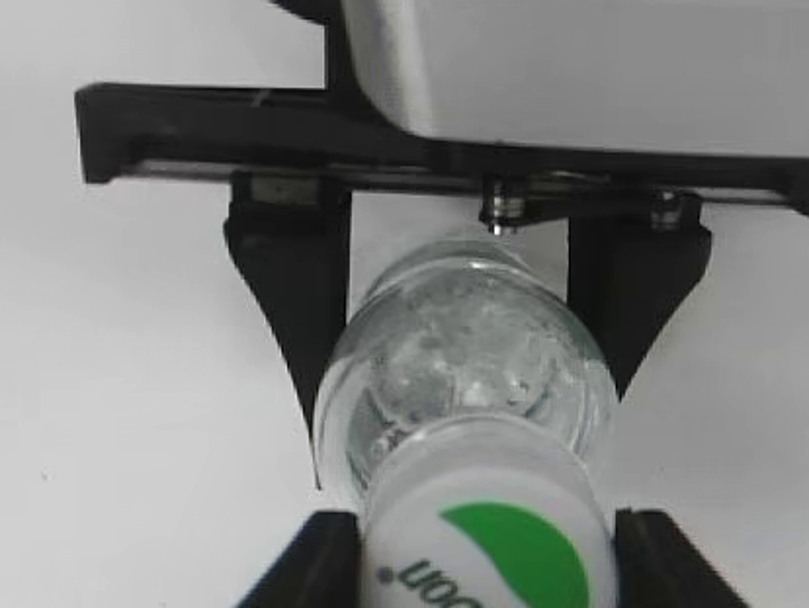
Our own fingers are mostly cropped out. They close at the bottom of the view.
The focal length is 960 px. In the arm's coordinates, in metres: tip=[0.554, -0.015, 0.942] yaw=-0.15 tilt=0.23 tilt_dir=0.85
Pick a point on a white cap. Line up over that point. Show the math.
White cap: pixel (485, 585)
Going straight down, the gripper lands at: (490, 585)
Offset right in the picture ≈ -0.002 m
Offset up in the picture ≈ 0.006 m
Picture right, in the arm's axes = (cos(yaw), sin(yaw)) = (cos(-0.15), sin(-0.15)) = (0.989, -0.149)
Picture up, in the arm's axes = (-sin(yaw), cos(yaw)) = (0.149, 0.989)
Move = offset right · picture right + offset up · picture up = -0.002 · (0.989, -0.149) + 0.006 · (0.149, 0.989) = (-0.001, 0.006) m
Goal = tip + move = (0.554, -0.015) + (-0.001, 0.006) = (0.553, -0.009) m
Distance to move = √((-0.001)² + 0.006²) = 0.006 m
Lined up before moving (within 0.02 m)? 0.006 < 0.02, so yes
